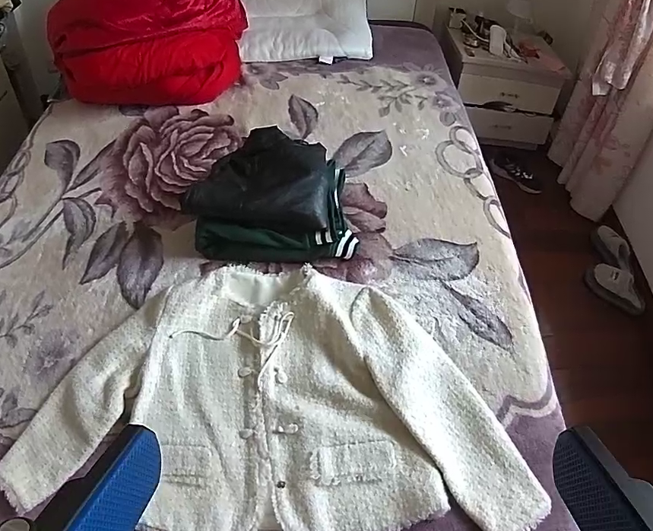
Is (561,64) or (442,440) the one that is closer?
(442,440)

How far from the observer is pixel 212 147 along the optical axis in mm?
1706

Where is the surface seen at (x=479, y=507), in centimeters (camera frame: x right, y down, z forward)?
(32.6, 52.4, 87.8)

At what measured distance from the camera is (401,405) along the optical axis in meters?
1.03

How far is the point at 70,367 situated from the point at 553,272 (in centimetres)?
209.2

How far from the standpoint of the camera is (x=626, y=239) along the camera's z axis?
2254 mm

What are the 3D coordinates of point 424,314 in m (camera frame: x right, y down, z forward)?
(0.264, 0.131, 1.239)

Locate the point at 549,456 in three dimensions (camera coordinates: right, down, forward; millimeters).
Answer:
(536, 459, 972)

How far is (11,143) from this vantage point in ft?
8.17

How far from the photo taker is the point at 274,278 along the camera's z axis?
4.179 feet

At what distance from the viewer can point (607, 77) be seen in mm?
1830

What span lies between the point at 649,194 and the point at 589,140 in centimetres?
45.4

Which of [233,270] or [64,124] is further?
[64,124]

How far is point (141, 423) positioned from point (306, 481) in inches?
16.22

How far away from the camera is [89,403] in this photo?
1.02 m

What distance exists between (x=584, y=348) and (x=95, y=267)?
78.02 inches

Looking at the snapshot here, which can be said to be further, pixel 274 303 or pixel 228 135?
pixel 228 135

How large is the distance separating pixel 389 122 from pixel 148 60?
1014 millimetres

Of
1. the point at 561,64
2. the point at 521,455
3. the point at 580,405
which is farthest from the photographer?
the point at 561,64

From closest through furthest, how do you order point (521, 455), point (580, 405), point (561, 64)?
point (521, 455) < point (580, 405) < point (561, 64)

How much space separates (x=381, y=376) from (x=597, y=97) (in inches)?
78.80

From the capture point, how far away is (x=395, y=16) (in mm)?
2423

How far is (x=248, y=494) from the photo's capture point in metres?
0.91
